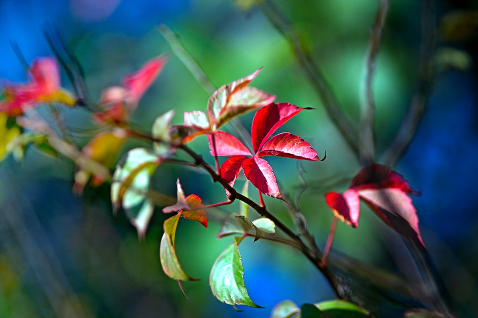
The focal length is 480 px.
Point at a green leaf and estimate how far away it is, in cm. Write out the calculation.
Position in the image: (134, 187)
Edge pixels: (136, 148), (138, 235)
Apparent size = √((138 - 136)² + (235 - 148)²) = 87 px
Physical size ≈ 6.6 cm
Distance = focal length × physical size / apparent size = 480 × 6.6 / 87 = 36.4 cm
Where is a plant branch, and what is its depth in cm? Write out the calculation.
Position in the image: (274, 219)
Edge pixels: (183, 144), (347, 296)
Apparent size = √((347 - 183)² + (296 - 144)²) = 224 px
Physical size ≈ 13.2 cm
Distance = focal length × physical size / apparent size = 480 × 13.2 / 224 = 28.3 cm
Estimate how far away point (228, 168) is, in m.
0.266
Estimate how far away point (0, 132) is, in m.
0.371
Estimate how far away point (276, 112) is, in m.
0.273
